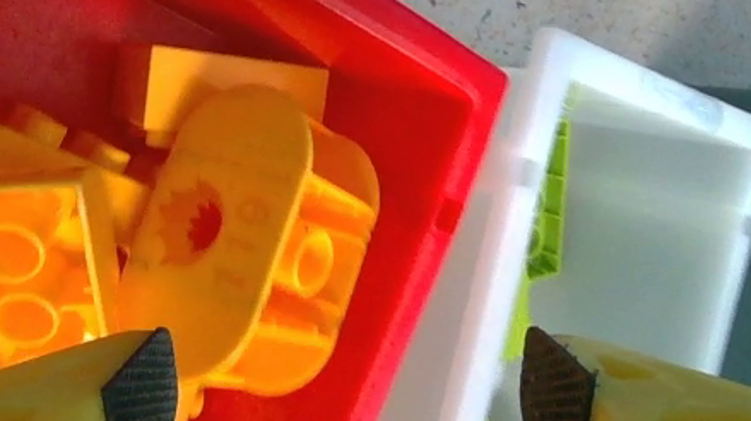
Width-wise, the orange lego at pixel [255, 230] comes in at 4.8 centimetres.
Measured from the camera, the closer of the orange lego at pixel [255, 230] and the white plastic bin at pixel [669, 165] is the orange lego.
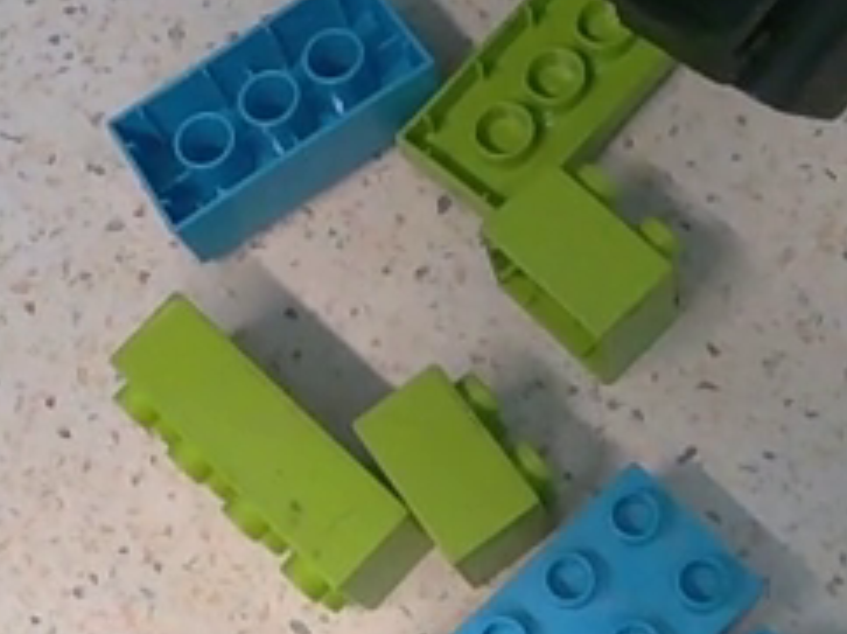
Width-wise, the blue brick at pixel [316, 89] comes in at 3.7 centimetres.
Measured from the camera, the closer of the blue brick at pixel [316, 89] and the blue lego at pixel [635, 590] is the blue lego.
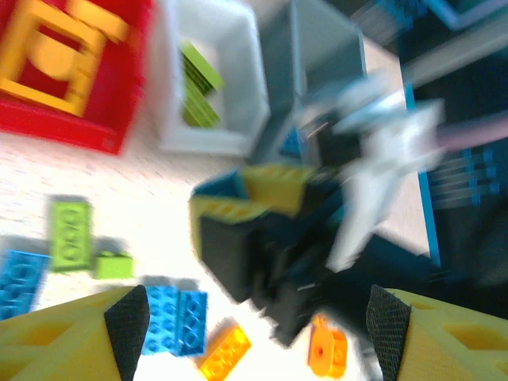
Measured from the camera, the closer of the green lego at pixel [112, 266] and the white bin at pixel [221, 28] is the green lego.
